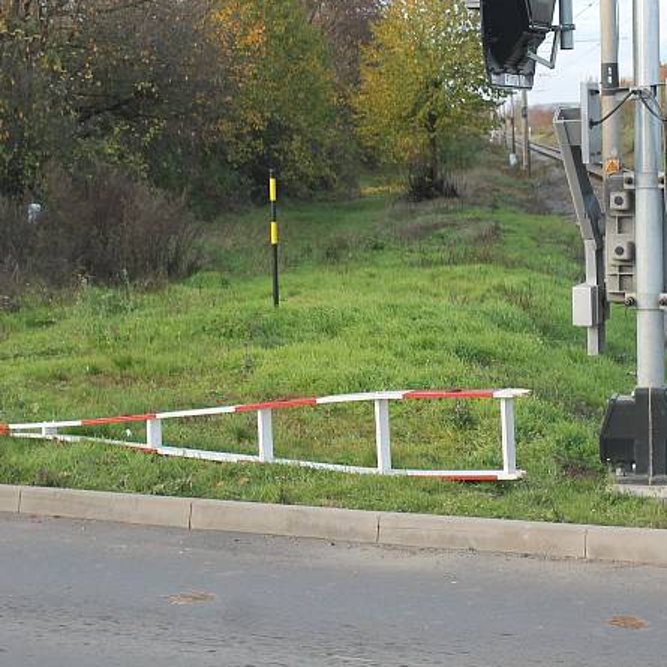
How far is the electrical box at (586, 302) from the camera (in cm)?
894.5
